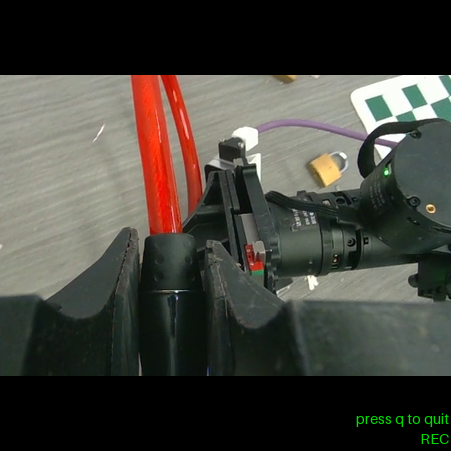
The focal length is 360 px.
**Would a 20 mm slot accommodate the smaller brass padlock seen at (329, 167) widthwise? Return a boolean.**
False

